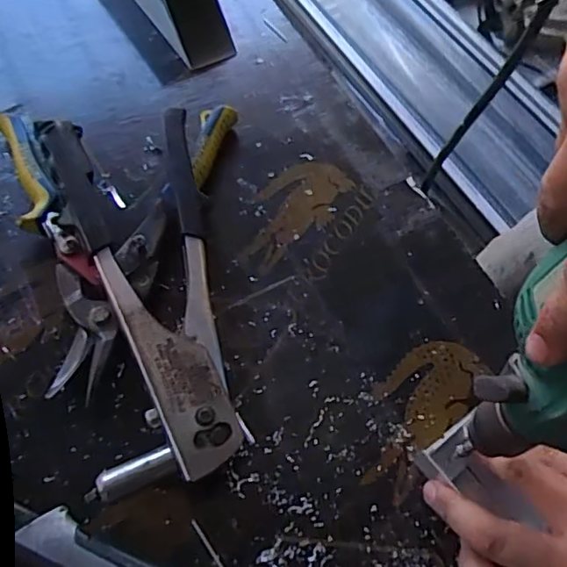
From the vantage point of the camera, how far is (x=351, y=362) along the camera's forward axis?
0.369 metres

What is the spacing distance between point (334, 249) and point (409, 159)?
1050 mm

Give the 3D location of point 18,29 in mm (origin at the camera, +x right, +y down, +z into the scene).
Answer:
(-235, -226, 513)

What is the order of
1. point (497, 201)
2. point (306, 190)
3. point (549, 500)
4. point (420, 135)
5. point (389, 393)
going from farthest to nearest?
point (420, 135) → point (497, 201) → point (306, 190) → point (389, 393) → point (549, 500)

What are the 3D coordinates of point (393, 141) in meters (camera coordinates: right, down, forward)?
(0.270, -0.348, 1.417)

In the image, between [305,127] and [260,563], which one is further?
[305,127]

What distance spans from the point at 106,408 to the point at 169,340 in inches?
2.41

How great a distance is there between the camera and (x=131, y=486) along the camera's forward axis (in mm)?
303

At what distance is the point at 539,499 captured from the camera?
289mm

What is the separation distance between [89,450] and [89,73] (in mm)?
319

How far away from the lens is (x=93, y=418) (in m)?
0.342

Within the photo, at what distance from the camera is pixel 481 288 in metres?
0.399

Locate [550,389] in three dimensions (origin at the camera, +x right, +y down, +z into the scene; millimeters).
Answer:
(105, 42, 228)

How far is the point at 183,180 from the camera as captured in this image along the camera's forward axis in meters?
0.406

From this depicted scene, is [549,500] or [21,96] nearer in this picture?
[549,500]

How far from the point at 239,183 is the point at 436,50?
1.283 m

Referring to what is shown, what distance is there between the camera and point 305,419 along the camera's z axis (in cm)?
34.9

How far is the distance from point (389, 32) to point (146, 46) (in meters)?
1.191

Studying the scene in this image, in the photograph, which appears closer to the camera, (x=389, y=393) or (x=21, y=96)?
(x=389, y=393)

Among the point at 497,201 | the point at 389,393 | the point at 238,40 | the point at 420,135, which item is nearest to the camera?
the point at 389,393

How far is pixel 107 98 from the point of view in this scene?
47.3cm

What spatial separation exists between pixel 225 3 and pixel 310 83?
0.130 meters

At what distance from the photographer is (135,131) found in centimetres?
45.8
